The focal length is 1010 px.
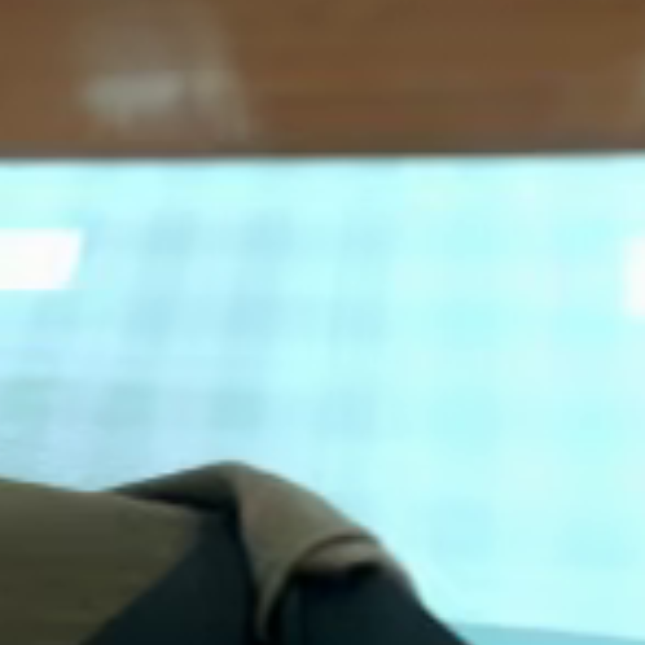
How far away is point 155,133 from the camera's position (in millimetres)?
780

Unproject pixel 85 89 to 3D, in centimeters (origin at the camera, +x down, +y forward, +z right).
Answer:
(-18.4, 78.7, -18.7)

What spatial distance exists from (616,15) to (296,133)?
24.0 cm

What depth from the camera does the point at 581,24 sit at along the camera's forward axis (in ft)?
2.372

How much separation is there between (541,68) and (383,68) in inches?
4.40

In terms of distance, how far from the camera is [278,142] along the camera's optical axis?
2.522 ft

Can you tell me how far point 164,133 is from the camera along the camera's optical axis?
779 millimetres

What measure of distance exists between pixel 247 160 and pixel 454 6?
0.186m

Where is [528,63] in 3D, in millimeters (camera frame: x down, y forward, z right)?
(-184, 729, 146)

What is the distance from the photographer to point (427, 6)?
728mm

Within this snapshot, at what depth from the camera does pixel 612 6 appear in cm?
72.1

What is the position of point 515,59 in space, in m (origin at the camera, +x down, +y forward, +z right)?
(-0.187, 0.729, 0.137)

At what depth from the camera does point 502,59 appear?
73.0cm

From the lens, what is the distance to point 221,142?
2.534 ft

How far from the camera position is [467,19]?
2.386 feet
